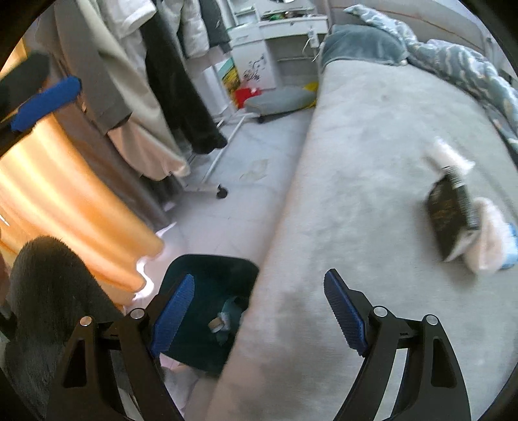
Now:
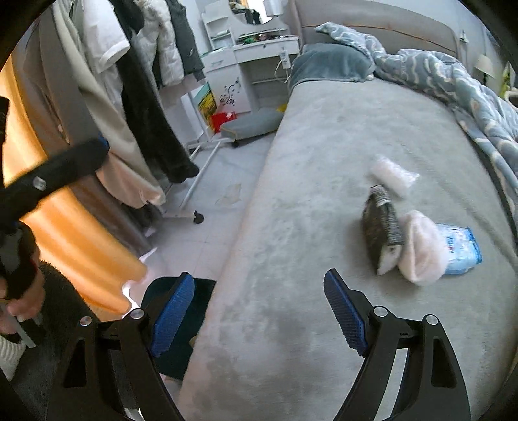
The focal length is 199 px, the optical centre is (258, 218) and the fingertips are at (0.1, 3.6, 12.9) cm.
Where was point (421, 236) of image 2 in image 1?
[491, 224]
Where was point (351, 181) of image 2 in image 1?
[409, 160]
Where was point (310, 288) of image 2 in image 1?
[385, 272]
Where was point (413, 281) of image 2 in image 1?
[477, 270]
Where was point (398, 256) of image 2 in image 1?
[471, 242]
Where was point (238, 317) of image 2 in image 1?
[303, 308]
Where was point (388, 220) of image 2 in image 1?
[466, 203]
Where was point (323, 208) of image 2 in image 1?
[387, 185]
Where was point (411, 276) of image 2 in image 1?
[479, 264]
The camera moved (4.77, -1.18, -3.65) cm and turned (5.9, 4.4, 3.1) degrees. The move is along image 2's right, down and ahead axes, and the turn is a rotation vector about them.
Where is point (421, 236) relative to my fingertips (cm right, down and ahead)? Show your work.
In image 1: (491, 224)
Lens distortion: too large to triangulate
Depth by eye ≈ 11.7 cm
Right of the camera ≈ 12.8 cm
Down from the camera ≈ 1.5 cm
From the fingertips = (right, down, depth) − fingertips = (12.8, 1.5, 11.7) − (0.1, 3.6, 12.9) = (12.7, -2.1, -1.2) cm
Between the fingers? no
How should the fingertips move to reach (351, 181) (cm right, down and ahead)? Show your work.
In image 1: (409, 160)
Lens distortion: too large to triangulate
Depth by eye ≈ 25.2 cm
Right of the camera ≈ 12.9 cm
Down from the camera ≈ -5.1 cm
From the fingertips = (right, down, depth) − fingertips = (12.9, -5.1, 25.2) − (0.1, 3.6, 12.9) = (12.8, -8.7, 12.3) cm
Between the fingers? no
